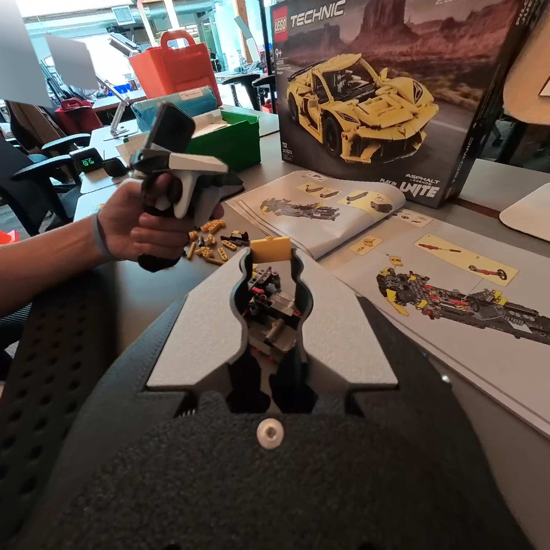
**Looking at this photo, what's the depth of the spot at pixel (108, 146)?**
Depth: 1038 mm.

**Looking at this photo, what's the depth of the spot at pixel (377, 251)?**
Depth: 299 mm.

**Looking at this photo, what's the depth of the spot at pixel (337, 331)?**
Depth: 79 mm.

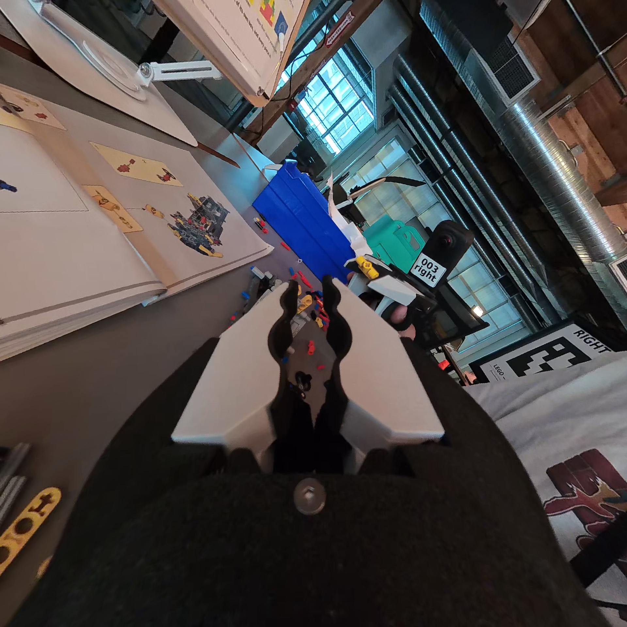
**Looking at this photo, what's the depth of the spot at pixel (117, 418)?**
Depth: 134 mm.

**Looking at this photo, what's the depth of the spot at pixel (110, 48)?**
Depth: 391 mm.

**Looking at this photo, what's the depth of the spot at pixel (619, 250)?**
Depth: 2893 mm.

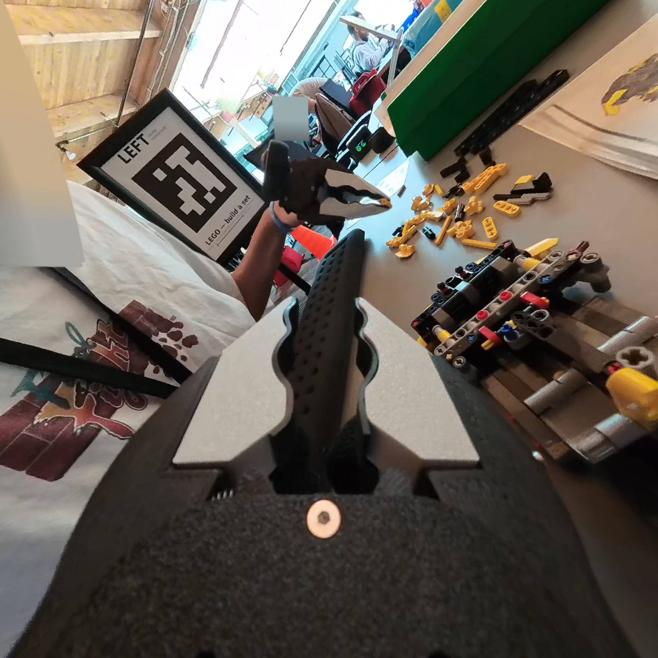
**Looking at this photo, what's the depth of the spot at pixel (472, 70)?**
Depth: 366 mm.

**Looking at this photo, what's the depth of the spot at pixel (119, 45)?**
Depth: 3660 mm.

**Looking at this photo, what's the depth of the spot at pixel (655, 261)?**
Depth: 141 mm.

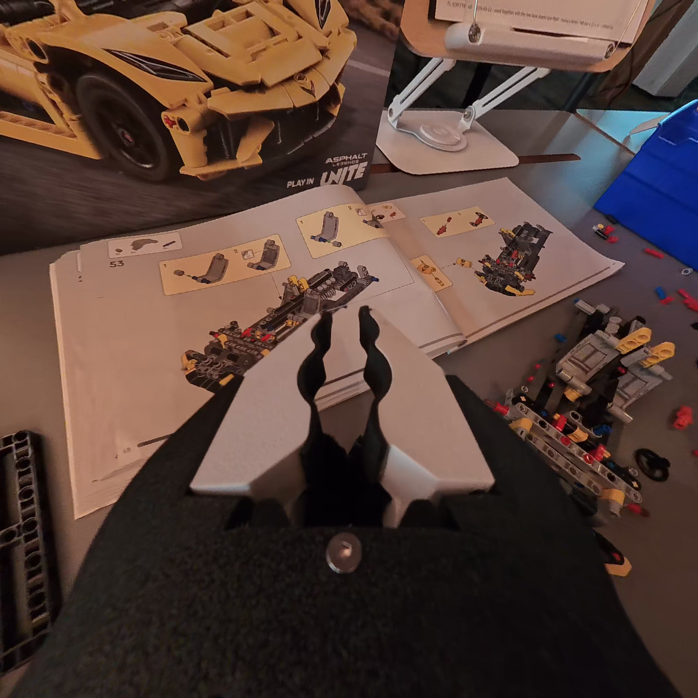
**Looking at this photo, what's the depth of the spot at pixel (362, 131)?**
Depth: 286 mm.

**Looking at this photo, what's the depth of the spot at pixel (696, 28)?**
Depth: 2971 mm.

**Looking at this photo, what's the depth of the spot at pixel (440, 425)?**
Depth: 78 mm.

